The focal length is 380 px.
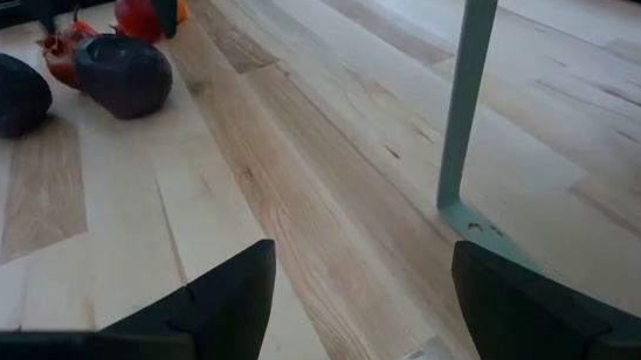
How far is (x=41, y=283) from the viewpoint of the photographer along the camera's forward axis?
0.19 metres

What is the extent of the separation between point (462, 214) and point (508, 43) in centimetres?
20.1

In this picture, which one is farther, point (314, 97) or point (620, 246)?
point (314, 97)

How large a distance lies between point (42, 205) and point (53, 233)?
0.098 ft

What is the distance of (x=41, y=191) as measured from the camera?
0.808 feet

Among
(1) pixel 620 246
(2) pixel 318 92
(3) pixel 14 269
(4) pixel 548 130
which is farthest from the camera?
(2) pixel 318 92

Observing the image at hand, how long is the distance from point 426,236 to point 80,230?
0.19 m

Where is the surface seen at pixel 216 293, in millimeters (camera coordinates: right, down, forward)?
(-19, 21, 71)

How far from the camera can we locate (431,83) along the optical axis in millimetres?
289

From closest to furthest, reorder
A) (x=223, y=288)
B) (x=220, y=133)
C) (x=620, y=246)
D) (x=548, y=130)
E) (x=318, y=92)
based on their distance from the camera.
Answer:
(x=223, y=288)
(x=620, y=246)
(x=548, y=130)
(x=220, y=133)
(x=318, y=92)

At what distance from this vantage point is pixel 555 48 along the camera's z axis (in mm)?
307

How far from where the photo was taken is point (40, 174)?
25.8cm

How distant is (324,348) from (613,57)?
1.008ft

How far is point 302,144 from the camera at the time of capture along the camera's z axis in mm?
253

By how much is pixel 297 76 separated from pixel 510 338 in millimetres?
274

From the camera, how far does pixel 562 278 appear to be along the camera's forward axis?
165 millimetres

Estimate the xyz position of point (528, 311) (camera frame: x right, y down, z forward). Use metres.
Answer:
(0.039, 0.025, 0.070)

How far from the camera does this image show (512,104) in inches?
10.22

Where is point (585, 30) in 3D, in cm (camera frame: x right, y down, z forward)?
(22.8, -12.8, 32.4)

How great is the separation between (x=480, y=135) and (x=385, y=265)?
117mm

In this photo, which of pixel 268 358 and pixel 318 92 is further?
pixel 318 92

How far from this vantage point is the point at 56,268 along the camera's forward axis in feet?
0.66
